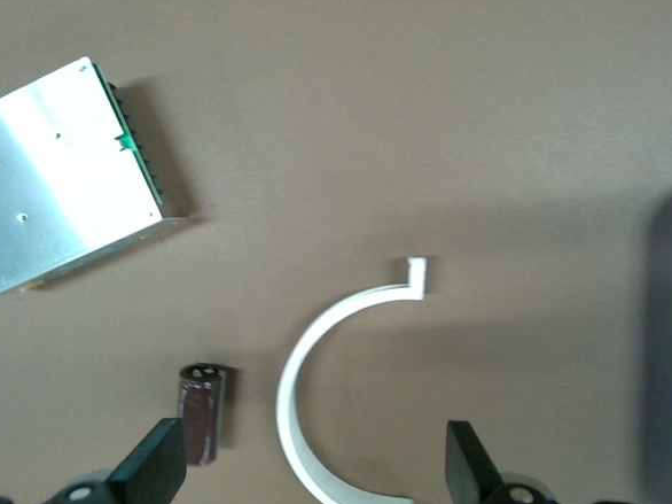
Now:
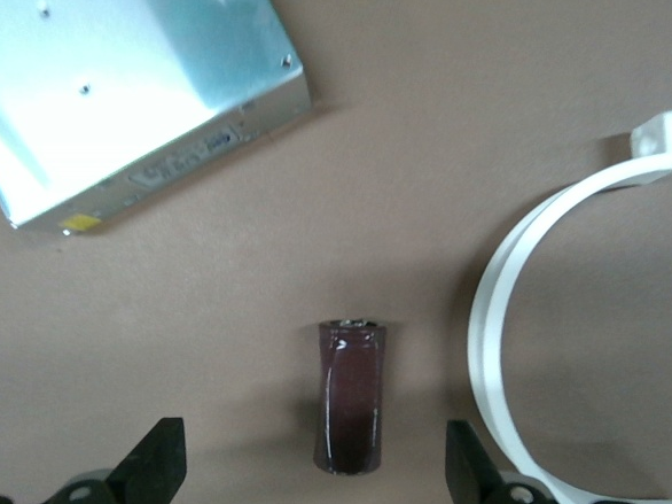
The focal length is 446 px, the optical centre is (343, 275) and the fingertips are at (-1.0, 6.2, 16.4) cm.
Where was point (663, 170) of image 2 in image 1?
[408, 298]
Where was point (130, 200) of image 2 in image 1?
[64, 272]
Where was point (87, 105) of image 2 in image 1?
[24, 227]
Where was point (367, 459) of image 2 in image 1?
[204, 459]
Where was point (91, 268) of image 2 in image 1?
[40, 311]
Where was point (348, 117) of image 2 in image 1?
[214, 226]
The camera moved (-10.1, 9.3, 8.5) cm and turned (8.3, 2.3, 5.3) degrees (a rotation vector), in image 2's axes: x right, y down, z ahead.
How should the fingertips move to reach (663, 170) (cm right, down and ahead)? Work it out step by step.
In image 1: (408, 298)
Lens distortion: small
Without the rotation = (408, 298) rotated by (-8.3, -2.3, -5.3) degrees = (396, 358)
Parallax in x = 396 − 663 = -267 px
Pixels from centre = 396 − 343 = 53 px
Depth = (focal length × move right − pixels from centre × move ahead) ÷ parallax = (446 × (-10.1) − 53 × 8.5) ÷ (-267) = (-4504.6 − 450.5) ÷ (-267) = -4955.1 ÷ (-267) = 18.6 cm
Right of the camera ≈ 13.6 cm
Down from the camera ≈ -4.4 cm
From the fingertips = (right, down, depth) − fingertips = (13.6, -4.4, 18.6) − (-1.0, 6.2, 16.4) = (14.6, -10.6, 2.2) cm
If I closed now, would that point be between the fingertips? no
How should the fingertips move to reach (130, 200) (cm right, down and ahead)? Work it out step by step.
In image 1: (64, 272)
Lens distortion: small
Without the rotation = (64, 272) rotated by (-8.3, -2.3, -5.3) degrees = (38, 366)
Parallax in y = 366 − 200 = 166 px
Pixels from centre = 366 − 275 = 91 px
Depth = (focal length × move down − pixels from centre × move ahead) ÷ parallax = (446 × 9.3 − 91 × 8.5) ÷ 166 = (4147.8 − 773.5) ÷ 166 = 3374.3 ÷ 166 = 20.3 cm
Right of the camera = (x − centre x) × depth ÷ focal length = (130 − 343) × 20.3 ÷ 446 = -9.7 cm
Down from the camera = (y − centre y) × depth ÷ focal length = (200 − 275) × 20.3 ÷ 446 = -3.4 cm
From the fingertips = (right, down, depth) − fingertips = (-9.7, -3.4, 20.3) − (-1.0, 6.2, 16.4) = (-8.7, -9.6, 3.9) cm
If I closed now, would that point be between the fingertips? no
